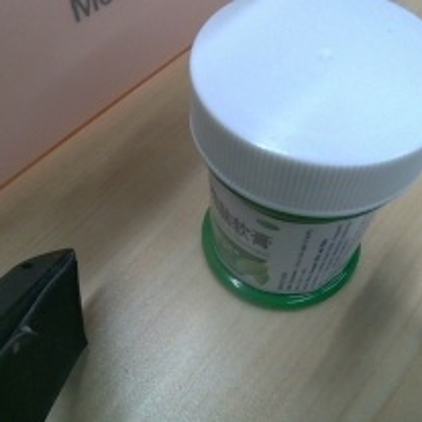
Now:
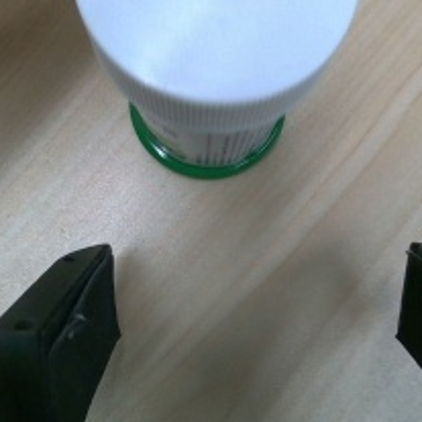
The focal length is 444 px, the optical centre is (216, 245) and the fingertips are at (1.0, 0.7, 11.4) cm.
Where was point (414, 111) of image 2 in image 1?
out of view
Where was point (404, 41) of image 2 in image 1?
out of view
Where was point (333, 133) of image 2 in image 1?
[412, 261]
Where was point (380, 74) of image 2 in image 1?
out of view
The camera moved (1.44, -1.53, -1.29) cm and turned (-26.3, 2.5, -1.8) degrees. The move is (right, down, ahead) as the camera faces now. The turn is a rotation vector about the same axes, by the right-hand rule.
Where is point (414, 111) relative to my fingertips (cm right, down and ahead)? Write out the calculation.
Match in image 1: out of view, so can't triangulate
Depth by eye ≈ 12.0 cm
Right of the camera = (x − centre x) × depth ÷ focal length = (414 − 216) × 12.0 ÷ 444 = 5.4 cm
Down from the camera = (y − centre y) × depth ÷ focal length = (111 − 245) × 12.0 ÷ 444 = -3.6 cm
Offset = (right, down, depth) − fingertips = (5.4, -3.6, 12.0) − (1.0, 0.7, 11.4) = (4.4, -4.3, 0.6) cm
Would the fingertips close on that exact spot? no
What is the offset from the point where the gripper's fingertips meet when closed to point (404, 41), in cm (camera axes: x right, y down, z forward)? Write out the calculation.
Match in image 1: out of view, so can't triangulate
Depth by eye ≈ 12.0 cm
Right of the camera = (x − centre x) × depth ÷ focal length = (404 − 216) × 12.0 ÷ 444 = 5.1 cm
Down from the camera = (y − centre y) × depth ÷ focal length = (41 − 245) × 12.0 ÷ 444 = -5.5 cm
Offset = (right, down, depth) − fingertips = (5.1, -5.5, 12.0) − (1.0, 0.7, 11.4) = (4.1, -6.2, 0.6) cm
Would the fingertips close on that exact spot? no
